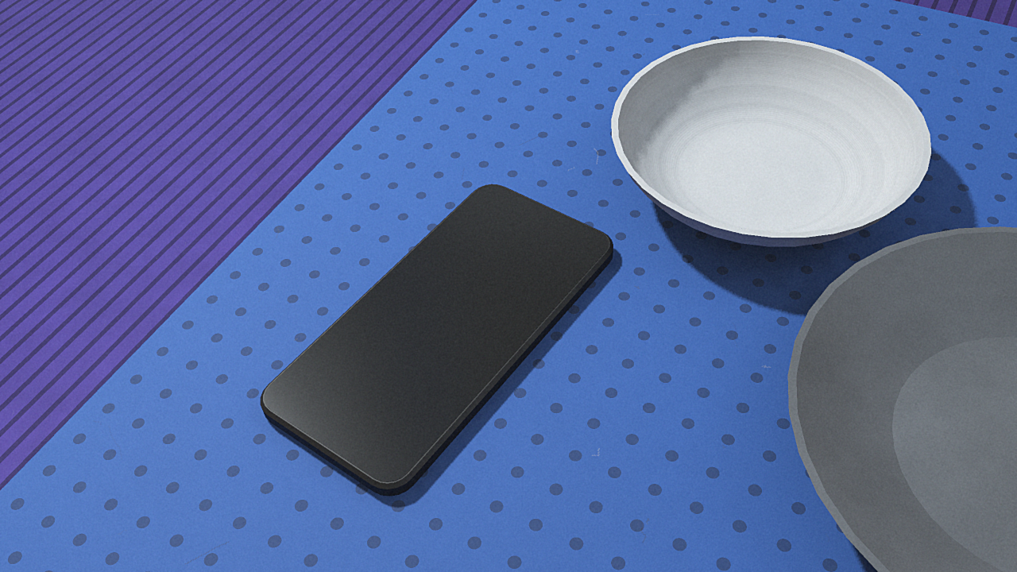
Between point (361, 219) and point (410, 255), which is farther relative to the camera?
point (361, 219)

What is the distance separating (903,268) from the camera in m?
0.394

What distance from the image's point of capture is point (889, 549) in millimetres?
316

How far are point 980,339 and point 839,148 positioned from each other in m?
0.118

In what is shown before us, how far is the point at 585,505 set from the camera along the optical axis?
1.162ft

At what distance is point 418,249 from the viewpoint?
432 mm

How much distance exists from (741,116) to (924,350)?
0.155 meters

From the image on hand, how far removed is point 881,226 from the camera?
43.9cm

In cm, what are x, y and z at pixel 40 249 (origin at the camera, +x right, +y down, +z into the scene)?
(-63.3, -5.0, 133.9)

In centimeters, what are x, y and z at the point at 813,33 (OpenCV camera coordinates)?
(16.6, -13.7, 53.7)

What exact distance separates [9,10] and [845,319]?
177.0 centimetres

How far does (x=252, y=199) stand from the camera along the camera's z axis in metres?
1.384

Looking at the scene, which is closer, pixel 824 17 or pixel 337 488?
pixel 337 488

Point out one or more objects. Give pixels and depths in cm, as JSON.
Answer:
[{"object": "bowl", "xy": [770, 140], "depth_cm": 47.5}]

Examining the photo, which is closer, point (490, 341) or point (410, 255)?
point (490, 341)

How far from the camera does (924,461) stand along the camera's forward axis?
1.163 ft

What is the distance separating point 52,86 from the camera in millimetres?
1587

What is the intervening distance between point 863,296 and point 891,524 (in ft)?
0.312
